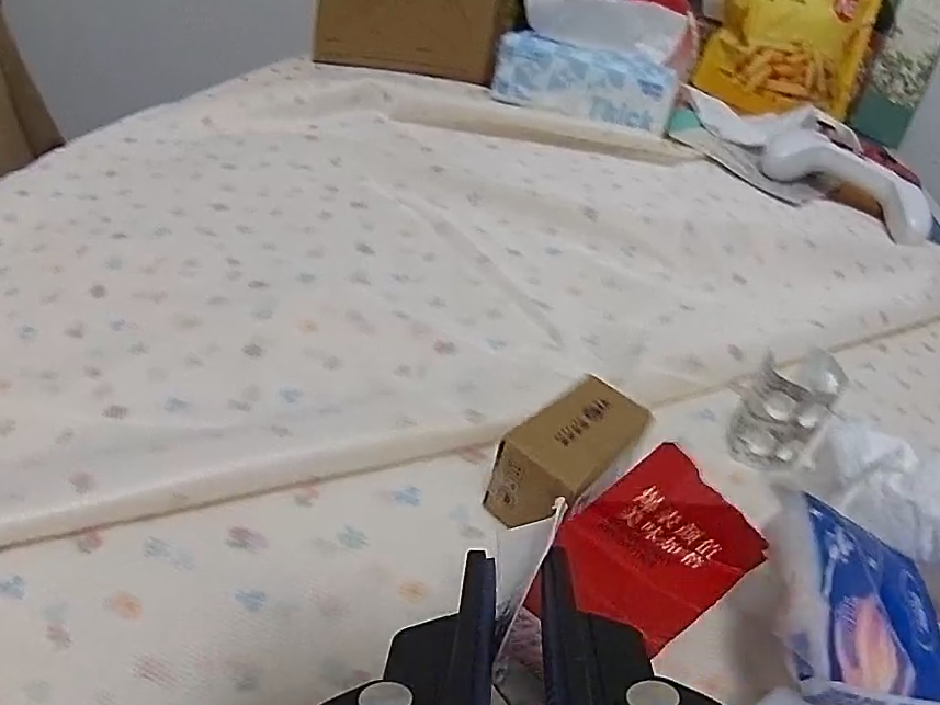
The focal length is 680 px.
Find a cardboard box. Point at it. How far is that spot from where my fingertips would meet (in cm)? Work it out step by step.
Where the fingertips would meet: at (509, 576), depth ~ 13.1 cm
Cardboard box: at (568, 442), depth ~ 18.9 cm
Forward = object depth - fingertip depth = 18.9 - 13.1 = 5.8 cm
Right of the fingertips ~ 1.7 cm
Down from the fingertips ~ -2.3 cm
Straight-line distance = sqrt(forward**2 + right**2 + down**2) = sqrt(5.8**2 + 1.7**2 + (-2.3)**2) = 6.5 cm
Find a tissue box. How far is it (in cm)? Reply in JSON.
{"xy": [599, 86], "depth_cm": 47.0}
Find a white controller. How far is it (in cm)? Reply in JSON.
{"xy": [794, 155], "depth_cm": 48.9}
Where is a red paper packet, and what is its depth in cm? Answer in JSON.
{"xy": [654, 550], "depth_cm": 16.2}
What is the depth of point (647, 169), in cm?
45.2
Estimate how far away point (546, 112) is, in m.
0.449
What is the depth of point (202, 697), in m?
0.144
